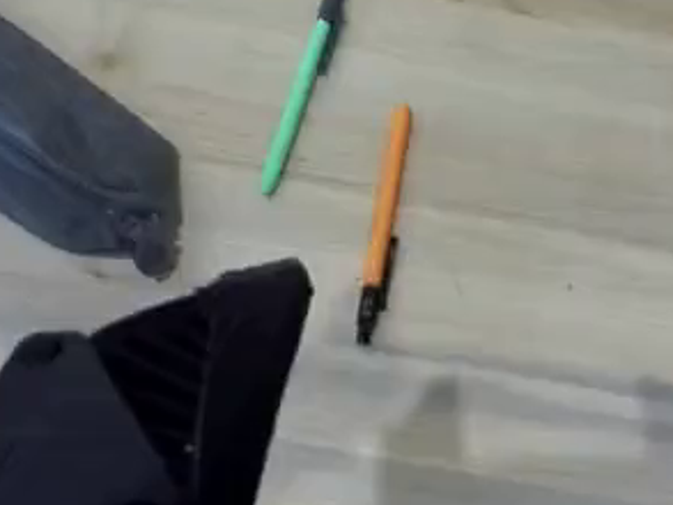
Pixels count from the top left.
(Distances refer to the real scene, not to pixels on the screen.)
**What is the distance between the point at <488, 168> and the point at <439, 14>, measured point to point?**
11 cm

**Please tell me the depth of the point at <341, 230> as seen from the camera.**
50 cm

**How far does the camera sit from the point at <488, 168>?**
50 cm

**what depth is the point at <426, 33> at**
52 cm

